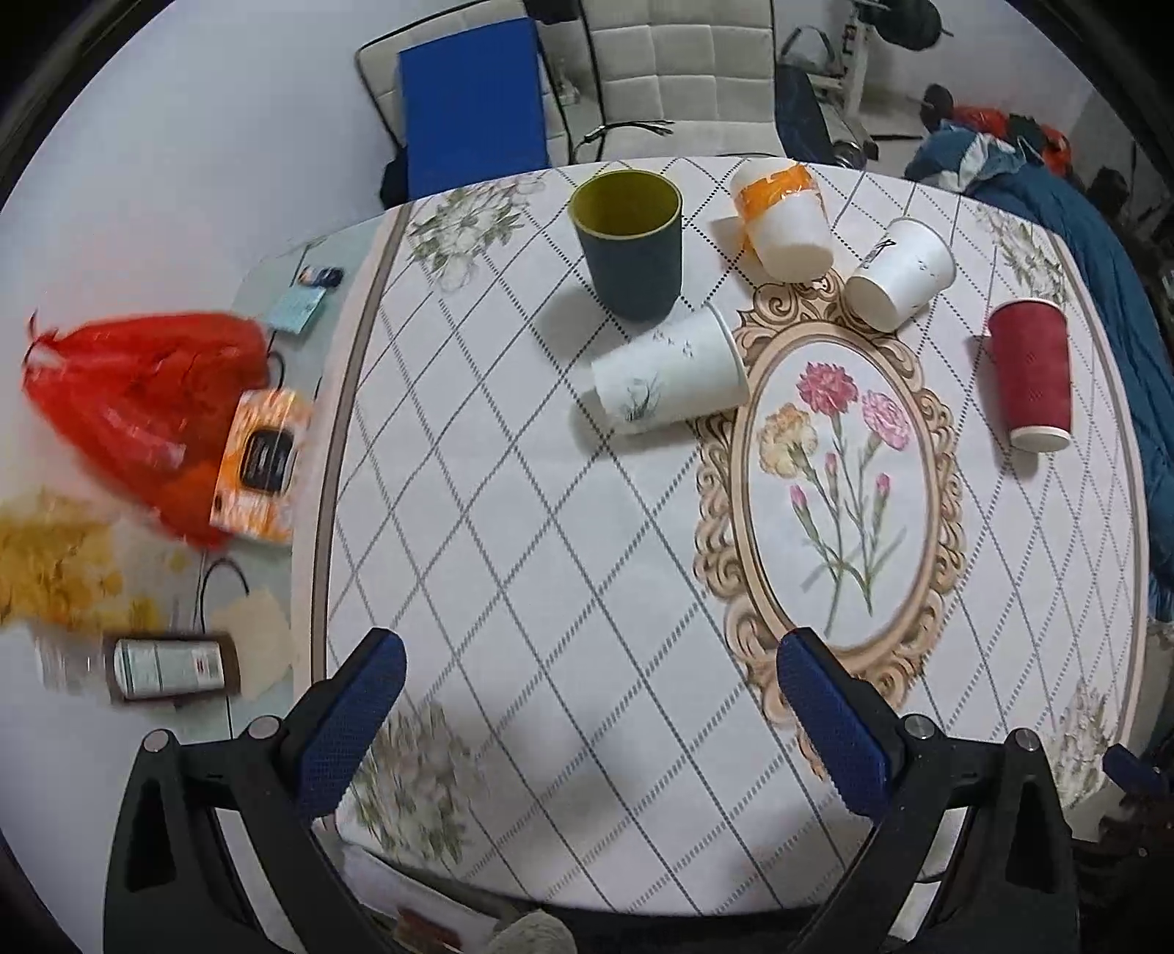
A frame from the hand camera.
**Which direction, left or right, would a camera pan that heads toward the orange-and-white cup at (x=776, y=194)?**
right

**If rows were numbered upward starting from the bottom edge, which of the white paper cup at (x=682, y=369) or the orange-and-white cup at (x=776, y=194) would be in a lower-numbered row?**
the white paper cup

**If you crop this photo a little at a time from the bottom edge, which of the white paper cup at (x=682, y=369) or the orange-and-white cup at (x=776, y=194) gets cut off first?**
the white paper cup

